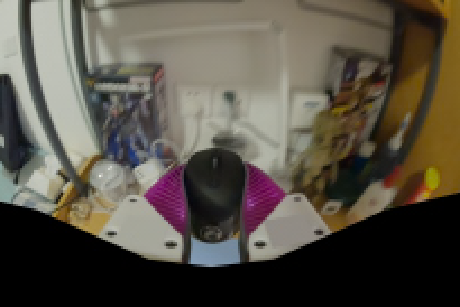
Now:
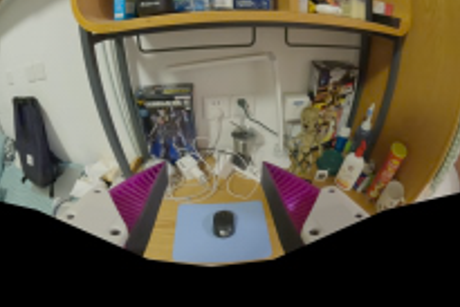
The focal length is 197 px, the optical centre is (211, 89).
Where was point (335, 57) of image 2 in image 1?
[363, 45]
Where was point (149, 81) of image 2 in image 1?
[108, 58]
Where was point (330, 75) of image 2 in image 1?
[359, 67]
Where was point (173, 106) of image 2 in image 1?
[129, 92]
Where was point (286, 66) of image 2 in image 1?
[297, 48]
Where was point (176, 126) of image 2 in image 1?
[133, 120]
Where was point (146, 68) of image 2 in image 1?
[106, 40]
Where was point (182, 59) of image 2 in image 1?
[150, 28]
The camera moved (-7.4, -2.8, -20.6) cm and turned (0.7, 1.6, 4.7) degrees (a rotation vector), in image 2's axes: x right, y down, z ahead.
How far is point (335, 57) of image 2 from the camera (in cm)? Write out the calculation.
In image 1: (363, 45)
Lens distortion: too large to triangulate
Depth by eye ≈ 61.9 cm
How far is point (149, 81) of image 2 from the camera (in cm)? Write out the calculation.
In image 1: (108, 58)
Lens distortion: too large to triangulate
Depth by eye ≈ 67.2 cm
